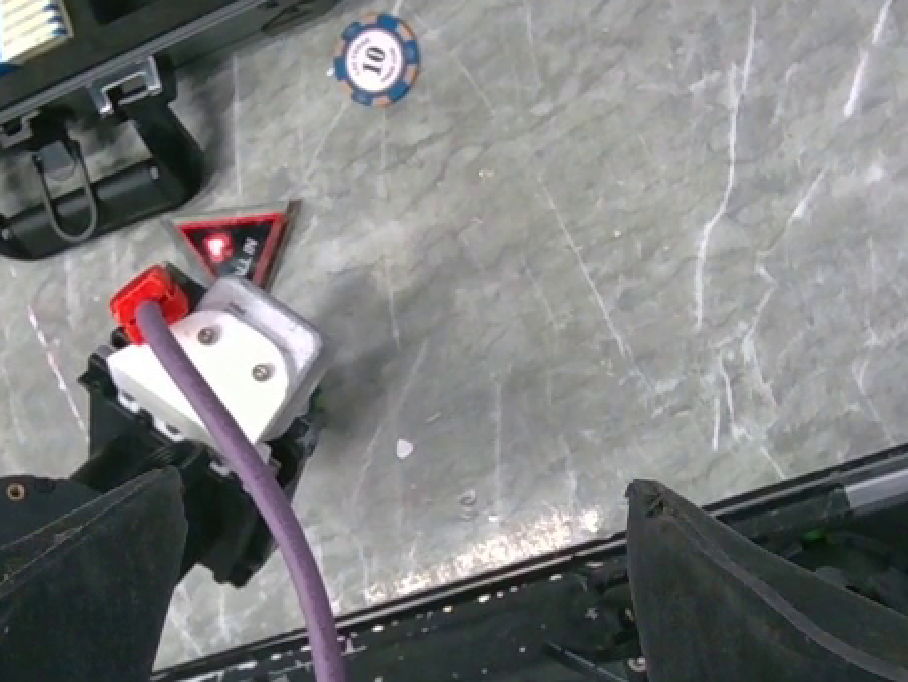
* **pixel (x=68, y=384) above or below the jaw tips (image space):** above
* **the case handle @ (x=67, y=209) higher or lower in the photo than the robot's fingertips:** higher
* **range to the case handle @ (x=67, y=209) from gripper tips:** 14 in
